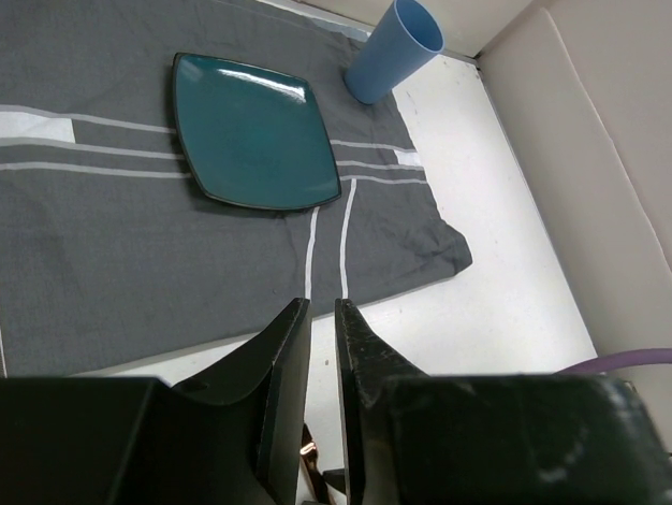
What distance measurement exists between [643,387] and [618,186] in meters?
0.36

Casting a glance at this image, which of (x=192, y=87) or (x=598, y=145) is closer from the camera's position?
(x=192, y=87)

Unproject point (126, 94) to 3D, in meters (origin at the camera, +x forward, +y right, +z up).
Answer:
(0.395, -0.198, 0.149)

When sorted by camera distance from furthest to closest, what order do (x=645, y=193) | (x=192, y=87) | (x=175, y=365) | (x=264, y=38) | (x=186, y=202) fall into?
(x=645, y=193), (x=264, y=38), (x=192, y=87), (x=186, y=202), (x=175, y=365)

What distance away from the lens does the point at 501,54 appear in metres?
0.90

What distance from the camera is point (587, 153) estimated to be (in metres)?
0.78

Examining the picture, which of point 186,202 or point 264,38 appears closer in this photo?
point 186,202

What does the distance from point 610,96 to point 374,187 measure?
51.7cm

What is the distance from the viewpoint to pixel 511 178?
795 millimetres

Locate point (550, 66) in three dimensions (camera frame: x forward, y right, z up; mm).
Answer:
(821, 419, 365)

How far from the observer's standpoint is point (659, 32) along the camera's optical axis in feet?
2.24

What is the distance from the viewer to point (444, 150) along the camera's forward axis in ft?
2.28

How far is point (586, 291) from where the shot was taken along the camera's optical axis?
0.80 metres

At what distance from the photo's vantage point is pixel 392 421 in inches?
1.41

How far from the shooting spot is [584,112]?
2.553 ft

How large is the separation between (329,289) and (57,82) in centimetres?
31.1

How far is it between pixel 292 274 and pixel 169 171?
154mm

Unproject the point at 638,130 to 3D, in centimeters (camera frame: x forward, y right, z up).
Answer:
(71.6, 51.9, 20.9)

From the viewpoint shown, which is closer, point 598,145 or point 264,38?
point 264,38

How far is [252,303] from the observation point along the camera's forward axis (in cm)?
39.6

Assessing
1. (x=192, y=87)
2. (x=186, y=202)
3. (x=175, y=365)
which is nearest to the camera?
(x=175, y=365)

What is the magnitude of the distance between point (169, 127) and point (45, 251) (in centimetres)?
16.5

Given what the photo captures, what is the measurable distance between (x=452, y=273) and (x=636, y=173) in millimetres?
424
